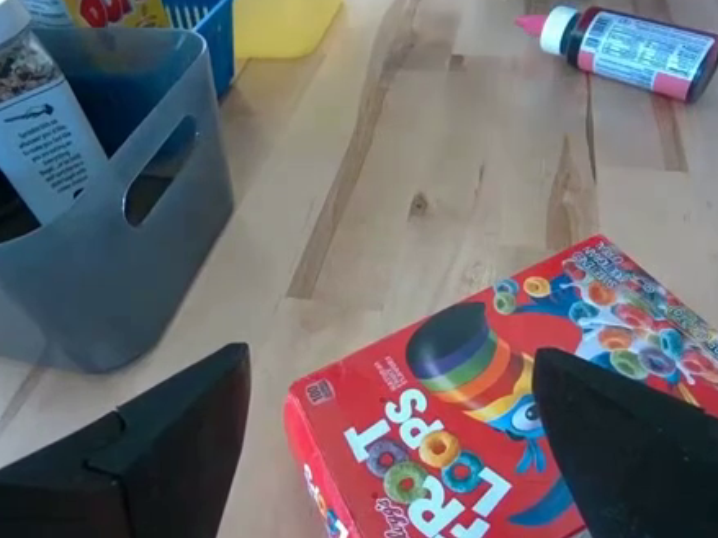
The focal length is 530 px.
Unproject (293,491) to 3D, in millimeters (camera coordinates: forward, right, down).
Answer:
(176, -22, 75)

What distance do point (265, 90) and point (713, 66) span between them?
0.856 feet

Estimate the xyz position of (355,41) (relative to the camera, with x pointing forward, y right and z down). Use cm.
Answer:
(38.7, -0.3, -16.6)

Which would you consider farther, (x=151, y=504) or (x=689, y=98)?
(x=689, y=98)

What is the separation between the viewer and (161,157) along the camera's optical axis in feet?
0.706

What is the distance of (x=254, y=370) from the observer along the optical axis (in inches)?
8.21

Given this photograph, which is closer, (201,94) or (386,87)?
(201,94)

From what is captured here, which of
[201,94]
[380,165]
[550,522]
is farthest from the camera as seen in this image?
[380,165]

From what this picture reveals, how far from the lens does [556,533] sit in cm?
12.5

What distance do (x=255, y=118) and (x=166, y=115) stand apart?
0.142m

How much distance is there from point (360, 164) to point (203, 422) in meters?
0.227

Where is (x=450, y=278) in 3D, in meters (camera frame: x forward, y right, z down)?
(0.232, 0.040, 0.004)

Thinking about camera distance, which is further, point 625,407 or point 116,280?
point 116,280

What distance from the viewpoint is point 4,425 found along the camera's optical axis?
0.200 m

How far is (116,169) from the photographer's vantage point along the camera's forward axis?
0.173m

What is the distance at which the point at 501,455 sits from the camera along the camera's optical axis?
13.9 centimetres

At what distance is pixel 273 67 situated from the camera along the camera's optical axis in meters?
0.371

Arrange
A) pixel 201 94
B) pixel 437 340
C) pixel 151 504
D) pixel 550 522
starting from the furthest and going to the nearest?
pixel 201 94 > pixel 437 340 > pixel 550 522 > pixel 151 504

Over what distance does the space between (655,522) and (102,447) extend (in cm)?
7.4

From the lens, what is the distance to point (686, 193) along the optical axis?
10.05 inches

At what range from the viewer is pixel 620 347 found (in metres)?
0.154

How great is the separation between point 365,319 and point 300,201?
0.275ft

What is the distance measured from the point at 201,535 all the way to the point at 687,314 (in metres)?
0.149
